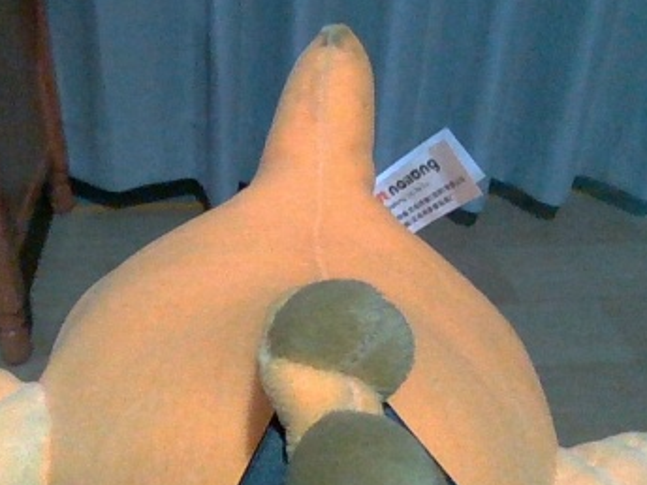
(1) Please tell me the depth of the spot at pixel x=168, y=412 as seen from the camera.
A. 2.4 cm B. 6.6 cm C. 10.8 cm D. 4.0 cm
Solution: C.
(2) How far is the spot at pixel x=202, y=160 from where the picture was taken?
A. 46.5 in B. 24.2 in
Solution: A.
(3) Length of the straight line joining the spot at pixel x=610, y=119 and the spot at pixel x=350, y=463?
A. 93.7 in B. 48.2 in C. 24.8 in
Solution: B.
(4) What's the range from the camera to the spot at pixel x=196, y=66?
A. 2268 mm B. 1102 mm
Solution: B.
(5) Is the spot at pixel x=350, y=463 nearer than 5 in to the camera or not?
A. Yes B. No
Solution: A.
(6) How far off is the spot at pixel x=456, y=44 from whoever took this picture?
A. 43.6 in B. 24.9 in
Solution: A.
